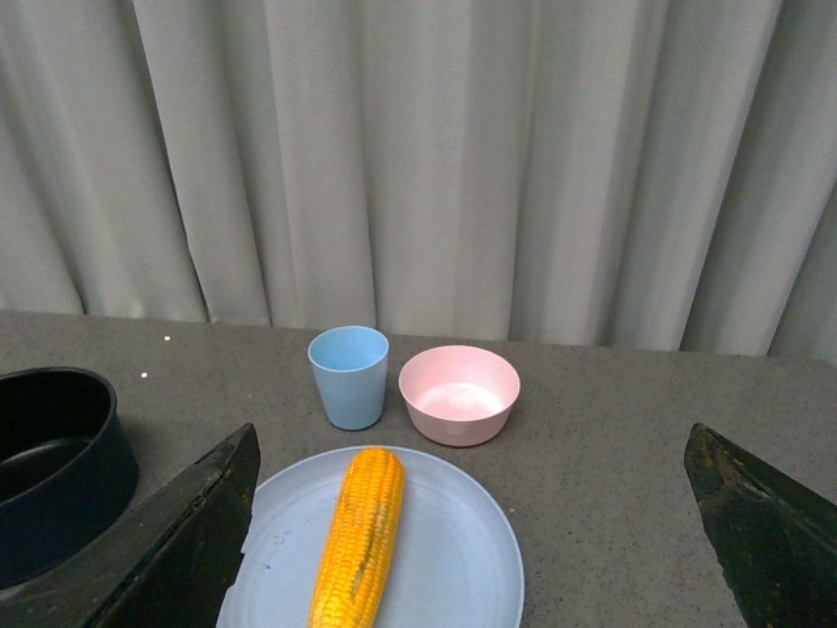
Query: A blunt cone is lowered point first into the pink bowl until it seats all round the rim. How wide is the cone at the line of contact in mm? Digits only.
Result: 110
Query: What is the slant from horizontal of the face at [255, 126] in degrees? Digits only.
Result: 90
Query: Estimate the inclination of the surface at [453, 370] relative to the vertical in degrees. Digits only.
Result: 21
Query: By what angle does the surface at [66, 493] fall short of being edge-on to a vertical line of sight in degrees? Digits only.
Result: 6
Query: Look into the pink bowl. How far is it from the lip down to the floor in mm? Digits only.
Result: 41
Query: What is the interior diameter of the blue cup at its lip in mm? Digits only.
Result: 70
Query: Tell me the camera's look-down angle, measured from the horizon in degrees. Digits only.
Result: 30
